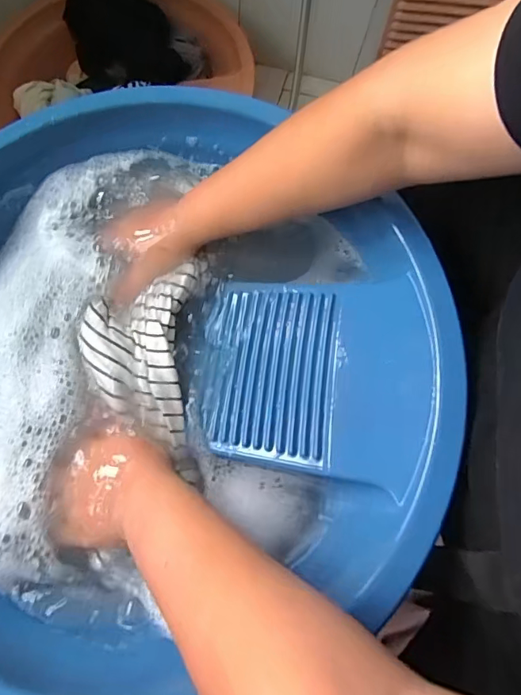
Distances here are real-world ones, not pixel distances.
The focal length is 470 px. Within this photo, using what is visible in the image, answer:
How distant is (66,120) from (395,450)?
0.413 meters

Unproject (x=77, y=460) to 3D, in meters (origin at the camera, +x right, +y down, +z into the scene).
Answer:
(-0.152, 0.088, 0.401)

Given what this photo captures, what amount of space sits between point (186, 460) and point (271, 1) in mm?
816

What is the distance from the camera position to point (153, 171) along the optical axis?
465 millimetres

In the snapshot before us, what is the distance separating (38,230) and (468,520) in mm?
441

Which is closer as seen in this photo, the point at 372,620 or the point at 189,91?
the point at 372,620

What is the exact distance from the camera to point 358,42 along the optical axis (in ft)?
2.792

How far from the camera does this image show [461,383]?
0.393m

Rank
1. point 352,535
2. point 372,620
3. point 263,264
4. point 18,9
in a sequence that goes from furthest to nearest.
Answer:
1. point 18,9
2. point 263,264
3. point 352,535
4. point 372,620

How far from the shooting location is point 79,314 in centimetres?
42.6

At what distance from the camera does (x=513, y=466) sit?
25.8 cm

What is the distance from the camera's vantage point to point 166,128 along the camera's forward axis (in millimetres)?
444

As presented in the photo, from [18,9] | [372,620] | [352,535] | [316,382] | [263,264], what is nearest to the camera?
[372,620]

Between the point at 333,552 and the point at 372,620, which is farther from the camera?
the point at 333,552

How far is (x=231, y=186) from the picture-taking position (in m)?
0.372

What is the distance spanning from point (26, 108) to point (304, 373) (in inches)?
29.61

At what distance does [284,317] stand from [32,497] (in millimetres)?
253

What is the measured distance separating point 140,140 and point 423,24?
0.499 metres

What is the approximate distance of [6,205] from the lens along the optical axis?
43.9cm

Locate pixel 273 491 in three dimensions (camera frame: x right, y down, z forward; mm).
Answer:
(8, 112, 422)

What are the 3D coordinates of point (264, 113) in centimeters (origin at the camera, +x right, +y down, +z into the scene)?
(0.3, -22.5, 41.8)

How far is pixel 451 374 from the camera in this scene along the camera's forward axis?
0.397 metres

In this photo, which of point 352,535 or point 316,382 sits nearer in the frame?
point 352,535
